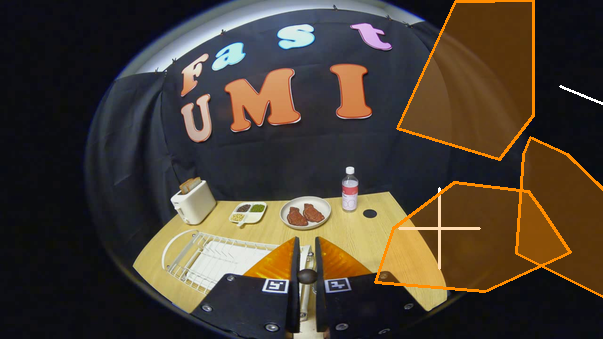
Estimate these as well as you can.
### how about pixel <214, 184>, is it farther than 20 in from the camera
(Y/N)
Y

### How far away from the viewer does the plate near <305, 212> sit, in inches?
21.7 in

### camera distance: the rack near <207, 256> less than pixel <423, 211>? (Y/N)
Y

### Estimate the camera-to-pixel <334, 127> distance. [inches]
23.1 in

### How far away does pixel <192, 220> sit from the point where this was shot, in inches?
19.7 in

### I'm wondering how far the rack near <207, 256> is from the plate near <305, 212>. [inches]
15.7 in

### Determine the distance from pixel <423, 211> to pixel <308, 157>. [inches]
29.0 in

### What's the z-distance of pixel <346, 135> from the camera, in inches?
23.4 in

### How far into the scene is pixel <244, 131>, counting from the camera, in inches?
25.7 in

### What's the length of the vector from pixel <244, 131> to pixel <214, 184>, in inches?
18.1 in

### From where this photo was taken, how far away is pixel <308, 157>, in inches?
26.0 in

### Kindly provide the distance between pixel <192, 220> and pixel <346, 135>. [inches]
30.3 in

